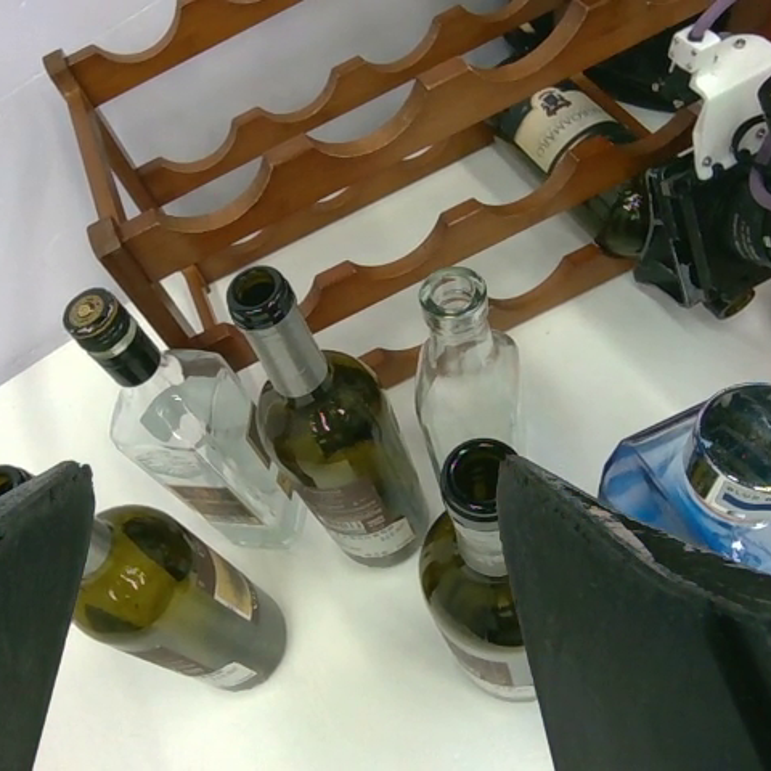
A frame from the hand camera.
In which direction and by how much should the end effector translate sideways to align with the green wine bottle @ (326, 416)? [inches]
Right by 0.6 in

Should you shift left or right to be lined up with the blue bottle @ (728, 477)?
Right

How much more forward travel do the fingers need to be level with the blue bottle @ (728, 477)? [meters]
0.019 m

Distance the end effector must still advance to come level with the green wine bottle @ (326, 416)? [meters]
0.135 m

